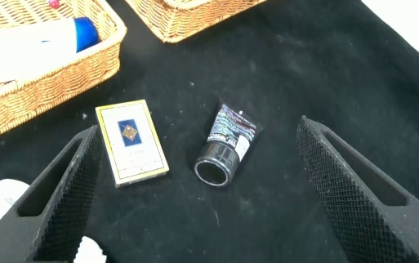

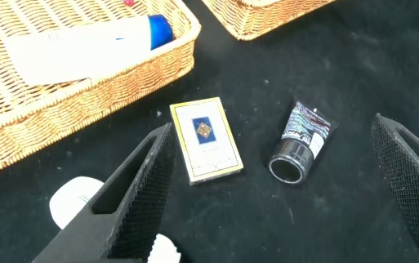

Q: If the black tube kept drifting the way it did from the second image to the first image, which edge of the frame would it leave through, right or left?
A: Left.
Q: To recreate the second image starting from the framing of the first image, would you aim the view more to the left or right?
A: Left.
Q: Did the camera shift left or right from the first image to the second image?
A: Left.
